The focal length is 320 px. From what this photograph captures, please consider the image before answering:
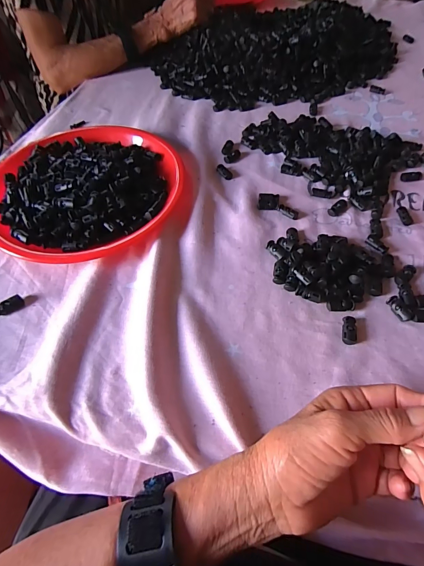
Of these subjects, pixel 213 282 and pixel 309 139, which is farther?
pixel 309 139

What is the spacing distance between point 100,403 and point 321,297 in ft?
0.78

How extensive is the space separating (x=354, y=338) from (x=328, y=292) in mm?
54

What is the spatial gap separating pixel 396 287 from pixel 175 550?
12.18 inches

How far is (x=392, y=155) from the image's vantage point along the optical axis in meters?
0.46

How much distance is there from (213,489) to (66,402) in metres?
0.16

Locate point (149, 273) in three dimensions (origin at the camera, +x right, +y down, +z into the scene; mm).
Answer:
(-70, -11, 360)

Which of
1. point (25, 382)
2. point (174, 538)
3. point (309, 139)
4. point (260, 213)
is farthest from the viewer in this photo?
point (309, 139)

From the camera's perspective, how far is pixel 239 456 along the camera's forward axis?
0.23 m

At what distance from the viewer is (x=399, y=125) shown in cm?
51.0

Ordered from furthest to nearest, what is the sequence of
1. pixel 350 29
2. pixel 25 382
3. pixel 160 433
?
pixel 350 29 → pixel 25 382 → pixel 160 433

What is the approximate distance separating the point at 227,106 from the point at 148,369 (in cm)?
47.1

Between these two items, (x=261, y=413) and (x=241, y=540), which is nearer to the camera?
(x=241, y=540)

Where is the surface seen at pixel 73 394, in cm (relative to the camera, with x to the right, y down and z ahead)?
(-12.6, 10.1, 30.3)

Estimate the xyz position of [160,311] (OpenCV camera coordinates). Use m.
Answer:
(-0.053, 0.029, 0.337)

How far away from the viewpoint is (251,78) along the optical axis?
557 mm

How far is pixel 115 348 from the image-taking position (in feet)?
1.07

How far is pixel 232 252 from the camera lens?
0.39 m

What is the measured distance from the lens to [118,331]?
0.34m

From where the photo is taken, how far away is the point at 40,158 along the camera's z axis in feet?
1.46

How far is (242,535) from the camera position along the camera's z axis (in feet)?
0.71

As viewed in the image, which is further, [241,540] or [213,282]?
[213,282]

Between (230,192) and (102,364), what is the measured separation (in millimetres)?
269
